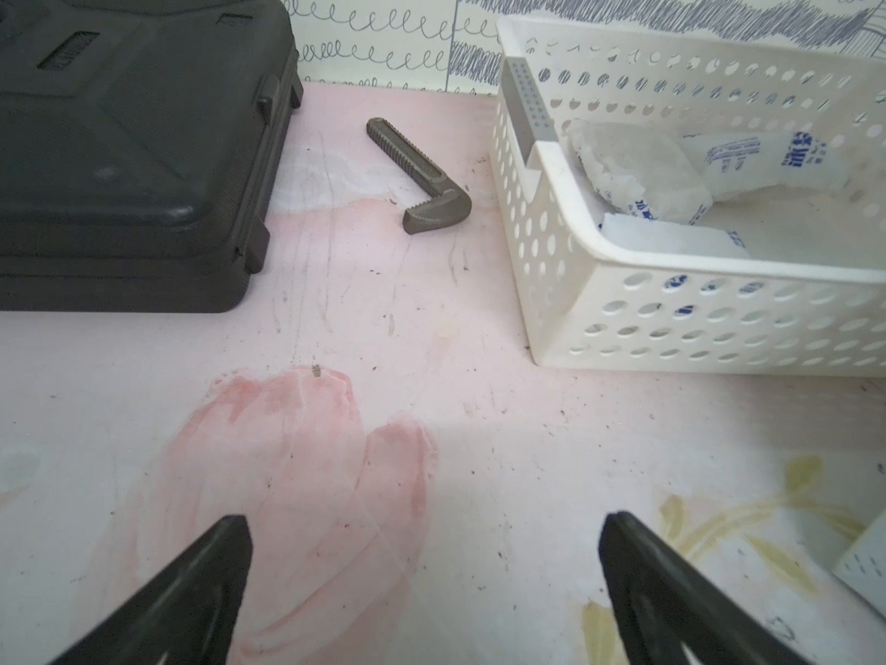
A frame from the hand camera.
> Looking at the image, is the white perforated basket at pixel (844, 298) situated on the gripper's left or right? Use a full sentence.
Compared with the jaws, the white perforated basket at pixel (844, 298) is off to the right.
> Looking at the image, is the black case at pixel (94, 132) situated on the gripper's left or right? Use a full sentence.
Compared with the jaws, the black case at pixel (94, 132) is off to the left.
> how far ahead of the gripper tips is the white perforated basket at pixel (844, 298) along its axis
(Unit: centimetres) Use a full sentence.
In the pointing direction, the distance still to close between the jaws and the white perforated basket at pixel (844, 298) is 6.8 centimetres.
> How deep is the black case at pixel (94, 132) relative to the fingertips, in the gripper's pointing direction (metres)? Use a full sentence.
For the fingertips to be even with the black case at pixel (94, 132), the arm must advance 0.111 metres.
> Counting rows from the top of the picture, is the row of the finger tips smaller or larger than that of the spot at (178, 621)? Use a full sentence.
The row number is smaller for the finger tips.
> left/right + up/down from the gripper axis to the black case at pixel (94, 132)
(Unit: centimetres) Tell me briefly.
The gripper should go 13.9 centimetres left and 8.4 centimetres up.
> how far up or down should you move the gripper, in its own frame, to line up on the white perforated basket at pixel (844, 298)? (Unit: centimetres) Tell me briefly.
Go 3.2 centimetres up.
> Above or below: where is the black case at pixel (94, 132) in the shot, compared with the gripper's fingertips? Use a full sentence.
The black case at pixel (94, 132) appears above the gripper's fingertips in the shot.
